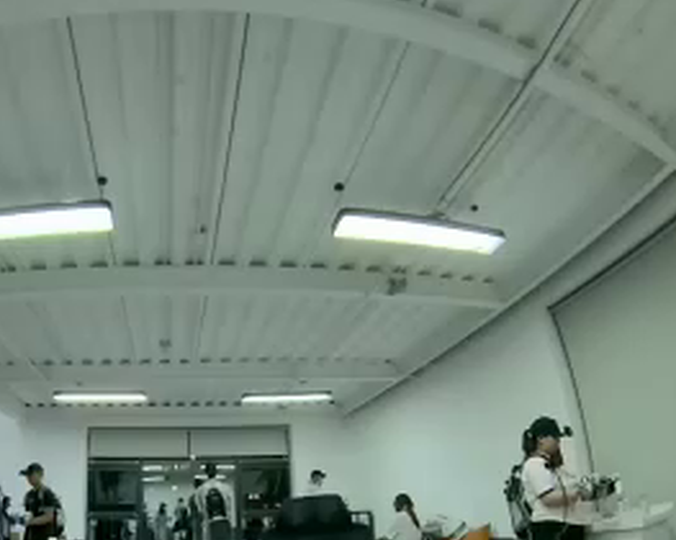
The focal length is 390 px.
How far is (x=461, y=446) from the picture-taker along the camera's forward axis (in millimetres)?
4302

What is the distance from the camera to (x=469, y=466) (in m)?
4.105

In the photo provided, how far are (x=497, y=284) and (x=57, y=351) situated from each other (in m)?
4.577

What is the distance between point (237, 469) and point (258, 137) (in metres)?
3.943

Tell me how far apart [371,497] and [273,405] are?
1971 mm

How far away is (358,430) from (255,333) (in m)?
2.693

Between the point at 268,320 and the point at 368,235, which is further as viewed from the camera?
the point at 268,320

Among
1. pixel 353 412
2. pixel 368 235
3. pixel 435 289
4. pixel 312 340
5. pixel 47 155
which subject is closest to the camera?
pixel 47 155

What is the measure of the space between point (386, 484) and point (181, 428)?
2983mm

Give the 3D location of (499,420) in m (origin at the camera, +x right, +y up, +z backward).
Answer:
(1.712, -1.380, -3.955)

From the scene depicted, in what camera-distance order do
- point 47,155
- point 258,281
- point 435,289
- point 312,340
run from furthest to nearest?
1. point 312,340
2. point 435,289
3. point 258,281
4. point 47,155

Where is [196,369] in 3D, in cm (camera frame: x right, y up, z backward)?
(-162.3, -112.8, -432.8)

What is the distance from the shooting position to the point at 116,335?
11.437 feet

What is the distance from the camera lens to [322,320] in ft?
13.358

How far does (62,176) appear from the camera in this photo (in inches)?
75.11

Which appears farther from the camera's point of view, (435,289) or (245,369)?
(245,369)

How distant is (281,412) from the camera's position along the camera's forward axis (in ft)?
16.264

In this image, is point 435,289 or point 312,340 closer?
point 435,289

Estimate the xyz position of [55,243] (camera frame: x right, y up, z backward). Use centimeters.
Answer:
(-185.7, 31.1, -225.8)

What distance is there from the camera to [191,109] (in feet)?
6.251

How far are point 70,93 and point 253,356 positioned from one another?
3.517 m

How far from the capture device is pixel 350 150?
94.52 inches

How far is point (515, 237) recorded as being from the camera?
3.431 metres
